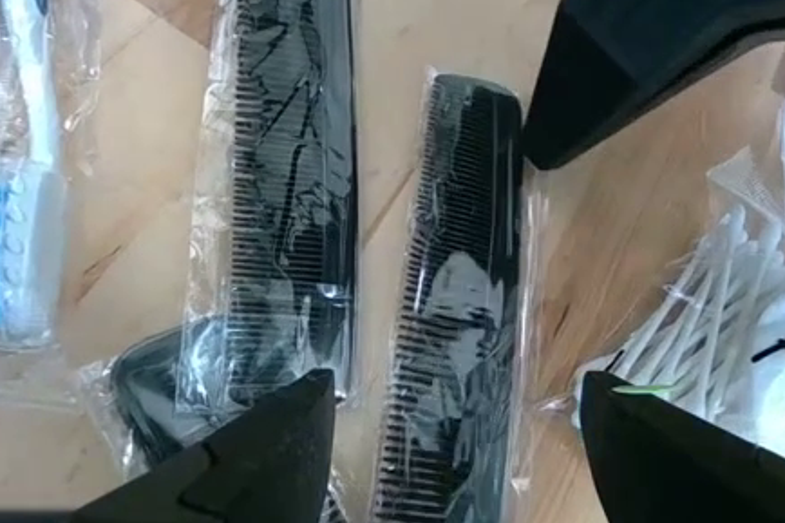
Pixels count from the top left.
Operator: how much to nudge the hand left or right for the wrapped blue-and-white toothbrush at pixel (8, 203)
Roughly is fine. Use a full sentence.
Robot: Measured sideways from the fingers, the position of the wrapped blue-and-white toothbrush at pixel (8, 203) is 0.09 meters to the left.
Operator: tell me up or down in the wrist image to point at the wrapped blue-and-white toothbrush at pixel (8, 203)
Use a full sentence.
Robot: To line up on the wrapped blue-and-white toothbrush at pixel (8, 203), the camera view shows the gripper should go up.
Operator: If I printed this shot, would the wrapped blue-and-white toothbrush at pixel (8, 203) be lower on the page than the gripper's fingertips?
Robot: No.
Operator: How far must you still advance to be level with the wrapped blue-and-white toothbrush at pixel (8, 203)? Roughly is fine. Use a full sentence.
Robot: Along where the gripper points, the separation between its tips and the wrapped blue-and-white toothbrush at pixel (8, 203) is 0.02 meters.
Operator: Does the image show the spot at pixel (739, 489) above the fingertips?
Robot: No.
